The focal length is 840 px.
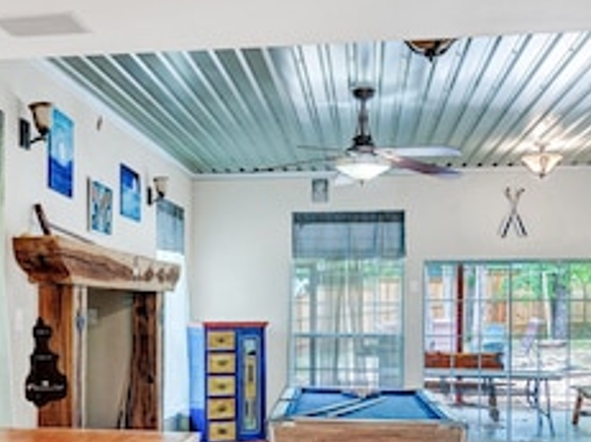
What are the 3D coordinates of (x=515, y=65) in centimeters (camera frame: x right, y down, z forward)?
(133, -93, 548)

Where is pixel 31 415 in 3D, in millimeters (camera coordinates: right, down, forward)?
(-1491, 1097, 4514)

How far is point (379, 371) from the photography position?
8914 mm

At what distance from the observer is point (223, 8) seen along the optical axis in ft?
8.82

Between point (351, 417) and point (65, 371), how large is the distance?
70.1 inches

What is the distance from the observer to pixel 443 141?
778cm

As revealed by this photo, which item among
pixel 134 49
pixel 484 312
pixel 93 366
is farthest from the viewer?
pixel 484 312

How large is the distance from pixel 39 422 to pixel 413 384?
5.06m

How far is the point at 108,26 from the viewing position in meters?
2.81

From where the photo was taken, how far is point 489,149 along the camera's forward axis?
26.7 feet

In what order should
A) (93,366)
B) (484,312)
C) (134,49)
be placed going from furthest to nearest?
(484,312) > (93,366) > (134,49)

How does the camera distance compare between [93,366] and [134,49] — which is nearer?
[134,49]

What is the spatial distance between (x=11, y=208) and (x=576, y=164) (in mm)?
6272

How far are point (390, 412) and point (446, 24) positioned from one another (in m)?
3.22

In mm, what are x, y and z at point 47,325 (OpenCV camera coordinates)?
(-1382, 584, 4506)

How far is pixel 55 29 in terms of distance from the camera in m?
2.83

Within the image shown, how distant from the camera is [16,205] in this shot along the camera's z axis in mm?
4523

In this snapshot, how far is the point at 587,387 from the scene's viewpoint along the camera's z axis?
8.87m

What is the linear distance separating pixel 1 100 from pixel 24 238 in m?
0.73

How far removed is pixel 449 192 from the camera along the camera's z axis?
9.07m

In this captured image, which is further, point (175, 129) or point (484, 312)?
point (484, 312)

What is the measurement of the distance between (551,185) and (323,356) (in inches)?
115
